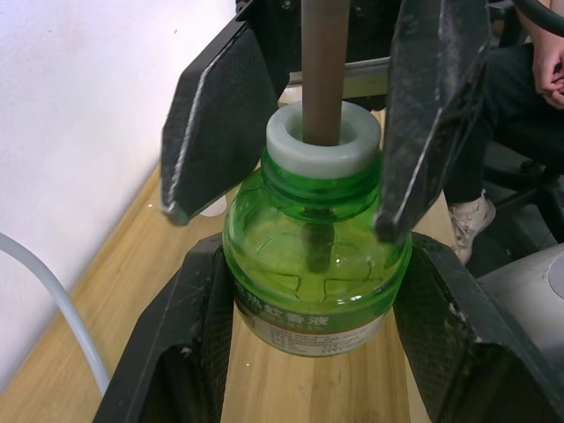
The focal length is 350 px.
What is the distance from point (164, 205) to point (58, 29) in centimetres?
32.7

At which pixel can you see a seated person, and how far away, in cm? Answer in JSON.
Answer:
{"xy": [529, 106], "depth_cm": 83.2}

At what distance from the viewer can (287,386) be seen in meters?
0.242

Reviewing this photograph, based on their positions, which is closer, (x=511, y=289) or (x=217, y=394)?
(x=217, y=394)

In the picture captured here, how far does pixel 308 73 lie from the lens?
0.058 metres

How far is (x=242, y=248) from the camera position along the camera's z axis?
0.227ft

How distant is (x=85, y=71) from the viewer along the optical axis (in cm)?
32.8

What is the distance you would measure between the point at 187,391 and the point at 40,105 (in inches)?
12.14

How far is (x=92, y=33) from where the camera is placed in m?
0.333

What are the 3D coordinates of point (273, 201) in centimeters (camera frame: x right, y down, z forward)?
(-0.2, -0.2, 6.7)

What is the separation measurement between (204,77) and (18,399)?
0.935 ft

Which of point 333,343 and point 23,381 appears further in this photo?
point 23,381

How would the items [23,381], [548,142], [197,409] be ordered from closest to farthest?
[197,409] < [23,381] < [548,142]

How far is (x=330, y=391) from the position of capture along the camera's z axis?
239 millimetres

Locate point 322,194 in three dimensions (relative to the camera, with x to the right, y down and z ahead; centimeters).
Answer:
(0.7, -0.3, 6.2)

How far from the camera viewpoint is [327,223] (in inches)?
2.54

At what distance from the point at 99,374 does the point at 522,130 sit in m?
0.989

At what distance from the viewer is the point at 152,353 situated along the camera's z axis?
2.27 inches

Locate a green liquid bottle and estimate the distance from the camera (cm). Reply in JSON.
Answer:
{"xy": [317, 265], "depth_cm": 6.5}
